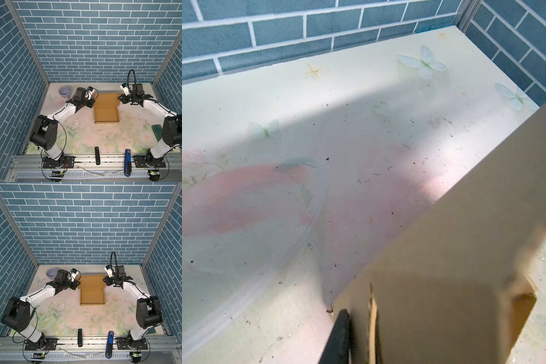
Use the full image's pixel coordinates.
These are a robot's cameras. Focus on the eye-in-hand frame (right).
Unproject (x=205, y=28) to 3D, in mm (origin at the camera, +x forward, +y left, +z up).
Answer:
(302, 224, 202)

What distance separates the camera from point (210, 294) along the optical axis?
0.642 feet

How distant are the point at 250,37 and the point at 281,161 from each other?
0.21 metres

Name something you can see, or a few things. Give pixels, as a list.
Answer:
- cardboard (470, 240)

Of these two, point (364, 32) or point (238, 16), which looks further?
point (364, 32)

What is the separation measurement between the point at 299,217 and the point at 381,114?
0.22 metres

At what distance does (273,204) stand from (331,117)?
0.16 meters

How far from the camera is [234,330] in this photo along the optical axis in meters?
0.19

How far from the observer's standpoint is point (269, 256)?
0.738 feet

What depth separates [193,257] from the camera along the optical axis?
0.680 ft

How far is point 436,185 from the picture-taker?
0.33 metres

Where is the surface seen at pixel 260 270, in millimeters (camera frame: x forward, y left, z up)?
(216, 114, -91)

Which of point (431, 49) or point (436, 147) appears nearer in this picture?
point (436, 147)

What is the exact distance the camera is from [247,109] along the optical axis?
0.31 meters

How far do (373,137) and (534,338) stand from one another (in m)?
0.34

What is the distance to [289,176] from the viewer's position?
276 mm

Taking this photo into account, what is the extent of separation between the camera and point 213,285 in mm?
200

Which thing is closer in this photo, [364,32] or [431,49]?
[364,32]
